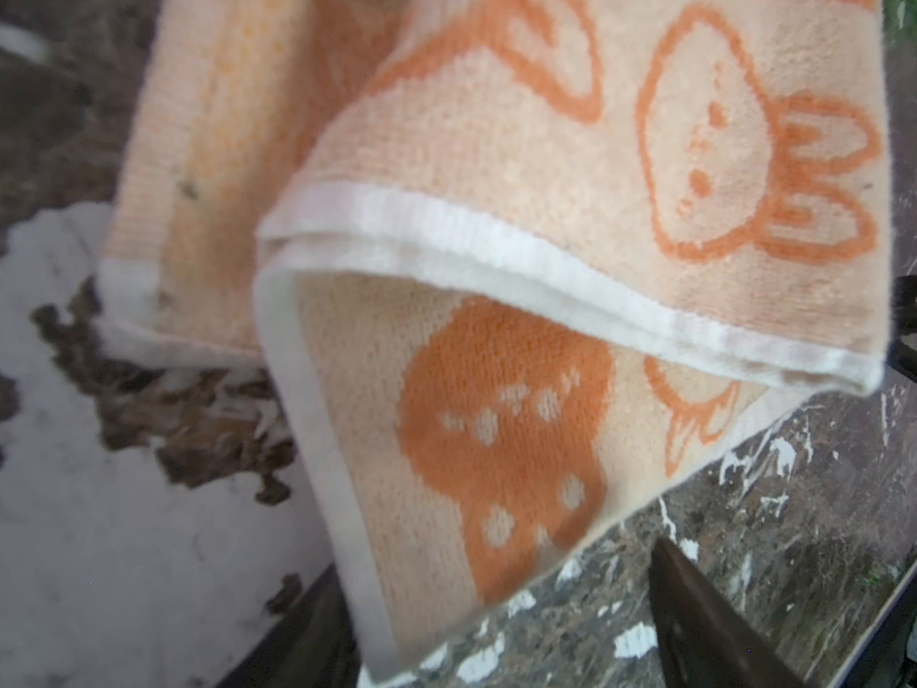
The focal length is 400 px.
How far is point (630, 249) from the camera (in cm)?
7.6
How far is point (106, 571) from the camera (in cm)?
7.4
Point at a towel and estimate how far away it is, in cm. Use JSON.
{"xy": [516, 199], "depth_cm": 5.9}
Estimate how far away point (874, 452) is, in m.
0.249
